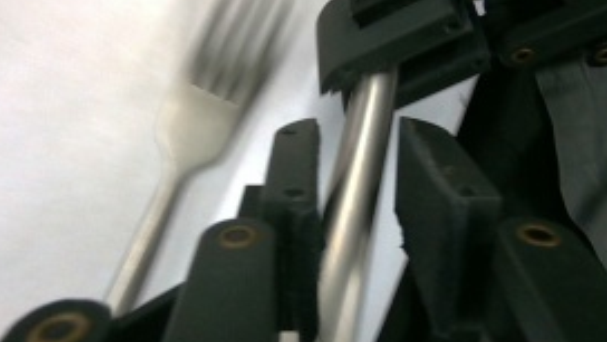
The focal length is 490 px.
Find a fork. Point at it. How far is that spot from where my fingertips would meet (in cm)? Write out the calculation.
Where the fingertips would meet: pixel (360, 157), depth ≈ 11.4 cm
Fork: pixel (208, 101), depth ≈ 16.0 cm
Forward = object depth - fingertip depth = 16.0 - 11.4 = 4.6 cm
Right of the fingertips ≈ -4.6 cm
Down from the fingertips ≈ -1.5 cm
Straight-line distance = √(forward² + right² + down²) = √(4.6² + (-4.6)² + (-1.5)²) = 6.7 cm
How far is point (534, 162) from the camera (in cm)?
25.6
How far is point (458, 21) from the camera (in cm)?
10.0
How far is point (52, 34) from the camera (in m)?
0.149
